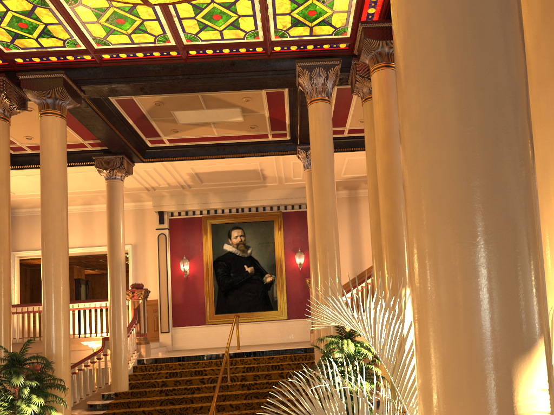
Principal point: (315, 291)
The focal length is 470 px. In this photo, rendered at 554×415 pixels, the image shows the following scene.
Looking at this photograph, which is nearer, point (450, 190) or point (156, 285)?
point (450, 190)

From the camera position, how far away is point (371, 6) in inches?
243

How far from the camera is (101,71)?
23.2ft

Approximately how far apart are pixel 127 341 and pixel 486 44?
10.4m

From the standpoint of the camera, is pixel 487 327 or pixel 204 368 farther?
pixel 204 368

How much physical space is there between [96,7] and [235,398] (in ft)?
22.3

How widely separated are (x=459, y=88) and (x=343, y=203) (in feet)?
47.2

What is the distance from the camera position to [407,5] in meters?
1.26

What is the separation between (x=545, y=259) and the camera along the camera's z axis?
216 cm

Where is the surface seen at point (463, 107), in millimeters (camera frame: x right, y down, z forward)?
(363, -454, 1159)

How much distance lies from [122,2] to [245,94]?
2.90 metres

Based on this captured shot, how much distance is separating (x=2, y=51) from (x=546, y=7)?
735 cm

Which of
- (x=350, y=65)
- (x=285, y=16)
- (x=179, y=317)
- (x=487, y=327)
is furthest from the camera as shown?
(x=179, y=317)

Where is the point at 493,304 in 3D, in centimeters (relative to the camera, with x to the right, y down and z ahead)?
(43, 3, 112)

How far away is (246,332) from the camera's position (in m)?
14.7

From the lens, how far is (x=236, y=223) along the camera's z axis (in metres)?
14.9

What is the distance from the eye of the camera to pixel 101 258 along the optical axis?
1614cm

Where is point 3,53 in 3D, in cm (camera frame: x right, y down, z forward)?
(-443, -335, 663)

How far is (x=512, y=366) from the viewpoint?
111 cm

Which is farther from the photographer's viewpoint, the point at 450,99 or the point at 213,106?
the point at 213,106

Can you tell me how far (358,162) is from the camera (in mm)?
12661

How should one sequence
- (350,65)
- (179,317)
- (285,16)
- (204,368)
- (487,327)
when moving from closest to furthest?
(487,327) < (285,16) < (350,65) < (204,368) < (179,317)

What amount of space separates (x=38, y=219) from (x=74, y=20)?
34.9ft
